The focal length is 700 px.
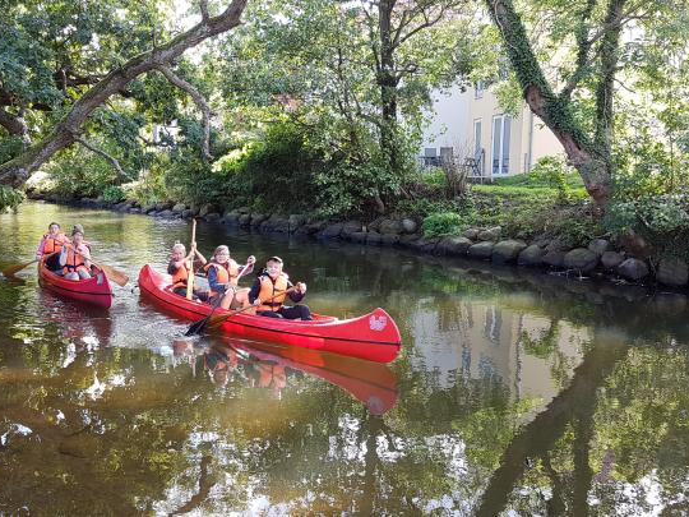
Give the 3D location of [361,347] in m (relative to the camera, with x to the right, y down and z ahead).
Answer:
(0.20, 1.02, 8.03)

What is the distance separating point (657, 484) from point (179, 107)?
12.0m

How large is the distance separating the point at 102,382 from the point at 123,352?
3.98 ft

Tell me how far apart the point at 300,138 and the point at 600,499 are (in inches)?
637

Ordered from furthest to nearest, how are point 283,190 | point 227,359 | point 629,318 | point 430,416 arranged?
point 283,190 > point 629,318 > point 227,359 > point 430,416

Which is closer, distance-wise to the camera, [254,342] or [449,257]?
[254,342]

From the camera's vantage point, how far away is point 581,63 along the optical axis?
14104 millimetres

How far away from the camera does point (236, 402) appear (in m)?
6.84

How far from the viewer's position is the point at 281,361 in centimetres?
835

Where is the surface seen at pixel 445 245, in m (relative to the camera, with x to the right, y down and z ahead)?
(2.43, -0.31, 16.88)

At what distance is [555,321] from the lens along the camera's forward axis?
1066cm

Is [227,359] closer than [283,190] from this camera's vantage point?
Yes

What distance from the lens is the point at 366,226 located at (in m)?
19.6

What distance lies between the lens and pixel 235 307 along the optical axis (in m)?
9.85

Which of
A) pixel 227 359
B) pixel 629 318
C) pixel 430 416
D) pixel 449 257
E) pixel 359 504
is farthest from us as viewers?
pixel 449 257

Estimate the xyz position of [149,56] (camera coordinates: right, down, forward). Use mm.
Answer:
(-3040, -3150, 10818)

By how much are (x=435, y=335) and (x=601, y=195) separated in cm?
598

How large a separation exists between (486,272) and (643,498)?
32.8 feet

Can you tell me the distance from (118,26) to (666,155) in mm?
10422

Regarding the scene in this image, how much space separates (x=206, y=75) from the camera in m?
14.1

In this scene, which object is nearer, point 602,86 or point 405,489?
point 405,489

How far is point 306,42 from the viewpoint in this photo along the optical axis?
1690cm

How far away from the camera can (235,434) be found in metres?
5.99
